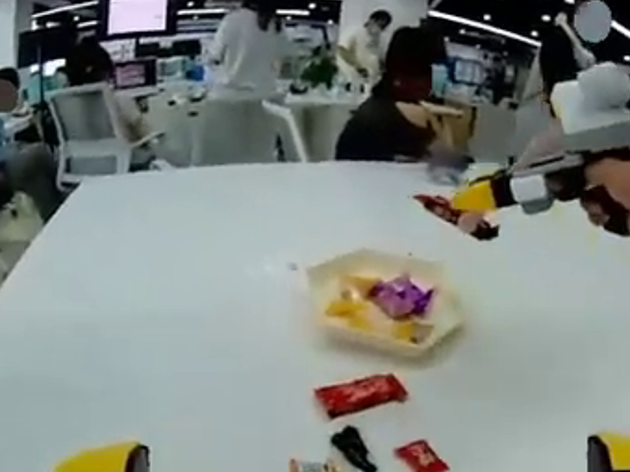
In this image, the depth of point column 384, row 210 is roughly 0.76 m.
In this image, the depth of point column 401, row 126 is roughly 1.05 m.
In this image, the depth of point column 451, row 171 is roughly 0.93 m.
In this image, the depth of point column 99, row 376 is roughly 0.36 m.
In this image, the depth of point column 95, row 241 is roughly 0.64 m.
